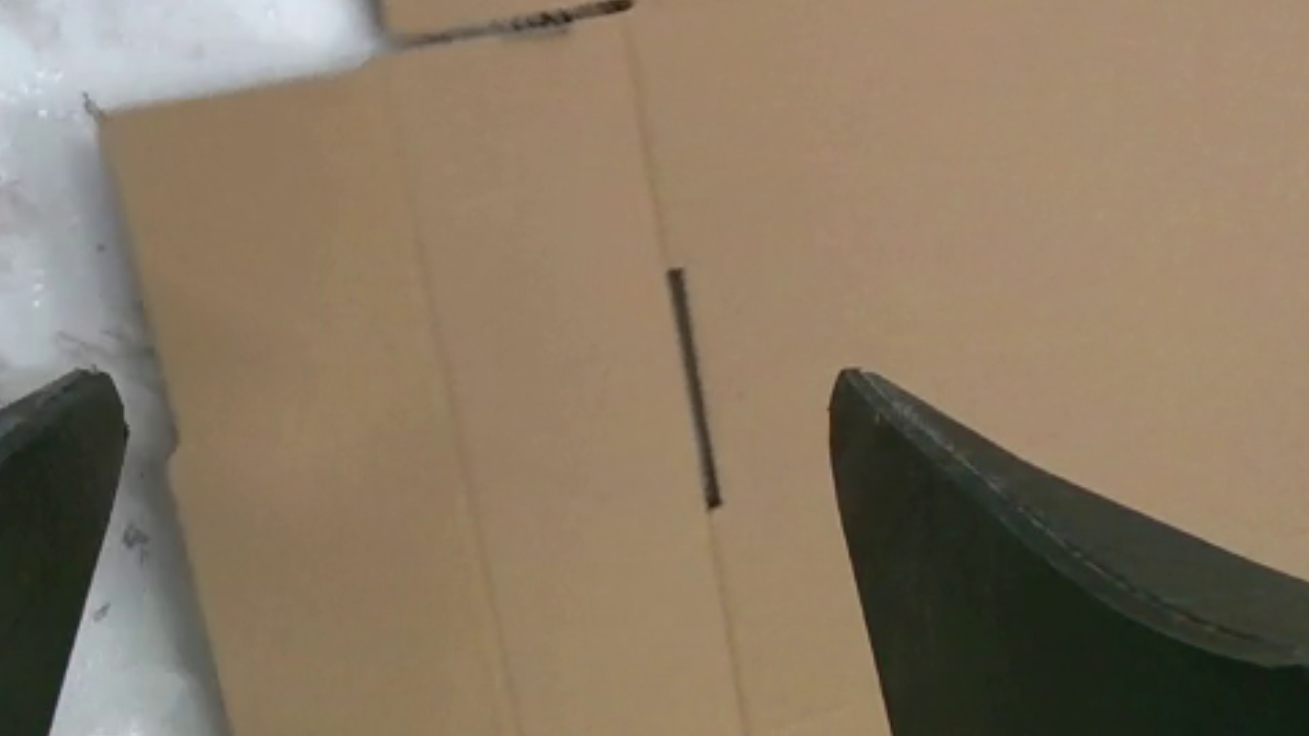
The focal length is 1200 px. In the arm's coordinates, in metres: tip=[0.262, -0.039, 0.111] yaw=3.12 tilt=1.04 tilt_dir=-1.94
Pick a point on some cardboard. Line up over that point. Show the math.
Cardboard: at (976, 26)
Where the gripper would land: (248, 375)
Error right in the image ≈ 0.168 m
Error up in the image ≈ 0.081 m
Image right, in the arm's axes = (cos(yaw), sin(yaw)) = (cos(3.12), sin(3.12)) = (-1.000, 0.022)
Image up, in the arm's axes = (-sin(yaw), cos(yaw)) = (-0.022, -1.000)
Move = error right * image right + error up * image up = 0.168 * (-1.000, 0.022) + 0.081 * (-0.022, -1.000) = (-0.170, -0.077) m
Target = tip + move = (0.262, -0.039) + (-0.170, -0.077) = (0.092, -0.116) m
Distance to move = sqrt((-0.170)^2 + (-0.077)^2) = 0.187 m
Lined up already (within 0.02 m)? 0.187 >= 0.02, so no
